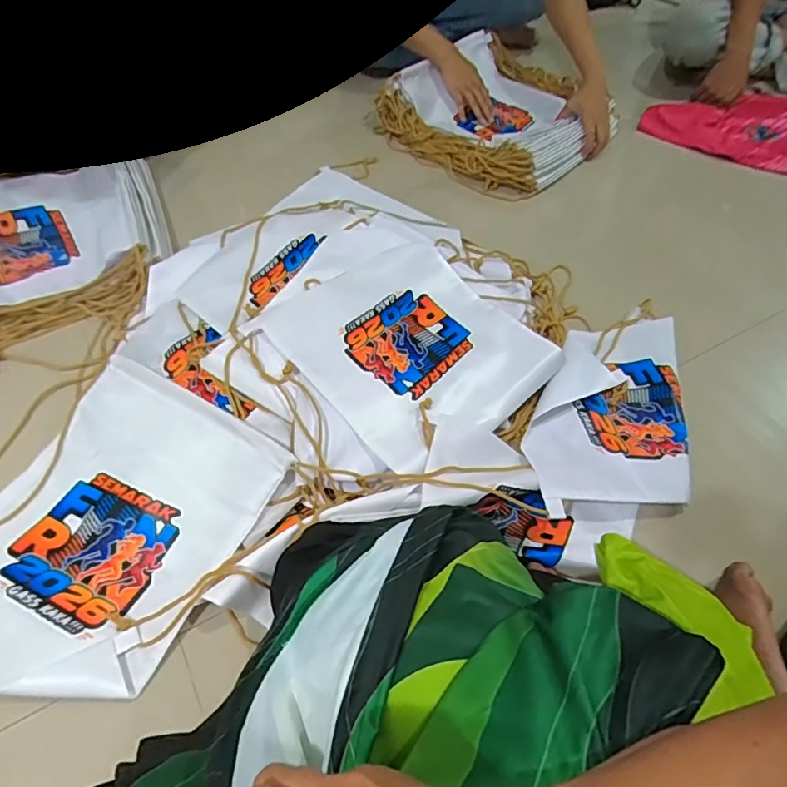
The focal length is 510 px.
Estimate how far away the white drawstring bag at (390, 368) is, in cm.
76.1
